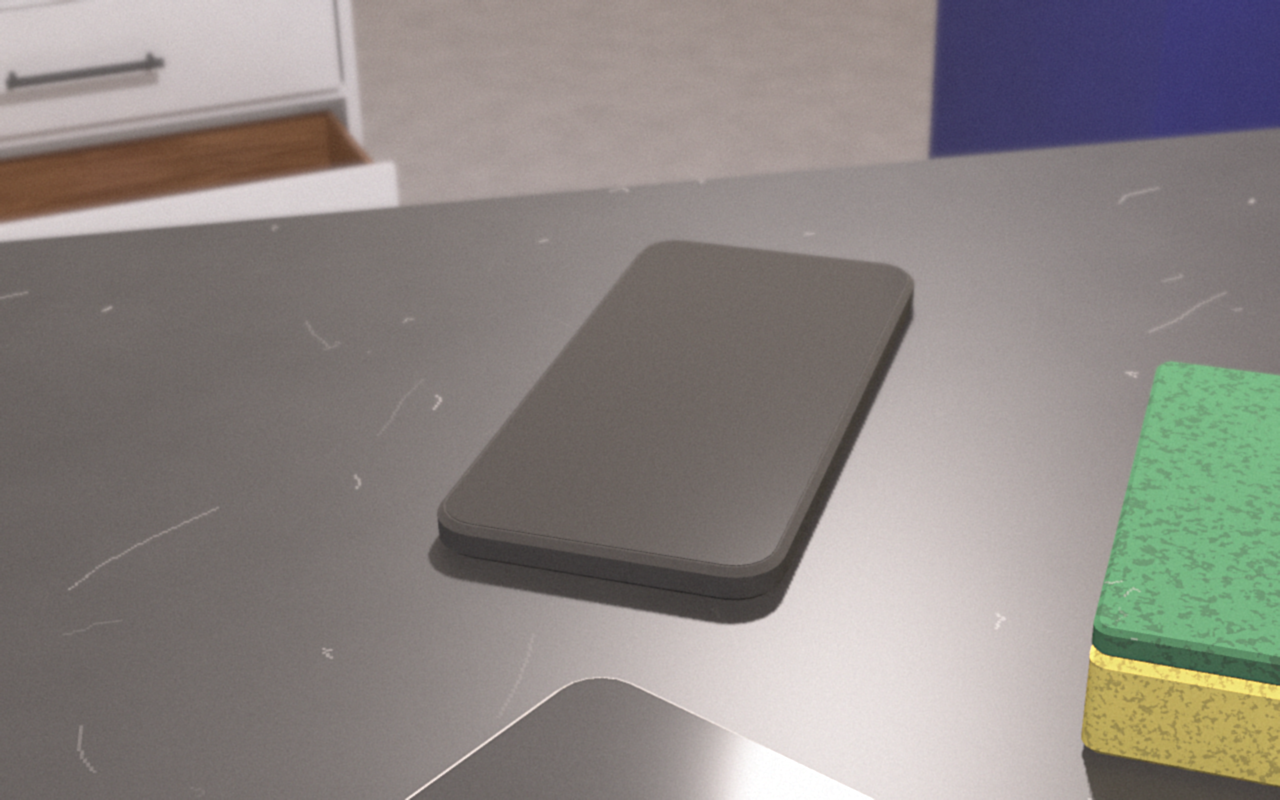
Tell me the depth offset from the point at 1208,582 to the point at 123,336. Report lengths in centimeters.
16
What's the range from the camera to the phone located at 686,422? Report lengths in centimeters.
45
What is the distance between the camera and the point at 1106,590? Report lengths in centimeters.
35
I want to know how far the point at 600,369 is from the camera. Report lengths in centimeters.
47
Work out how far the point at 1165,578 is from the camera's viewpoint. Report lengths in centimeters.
35
